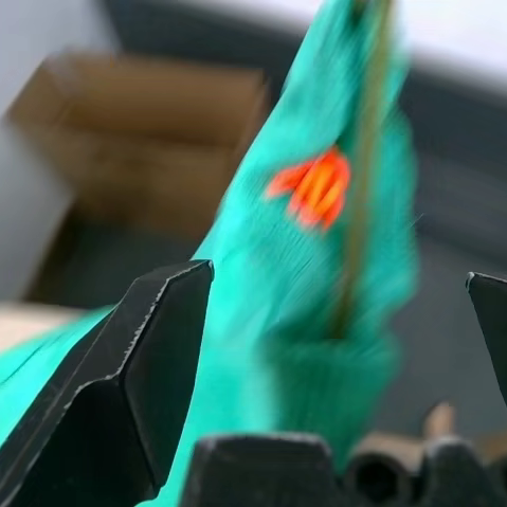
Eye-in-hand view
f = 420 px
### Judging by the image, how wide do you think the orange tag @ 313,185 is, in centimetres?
2.4

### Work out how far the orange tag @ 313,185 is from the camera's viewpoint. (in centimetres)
12.7

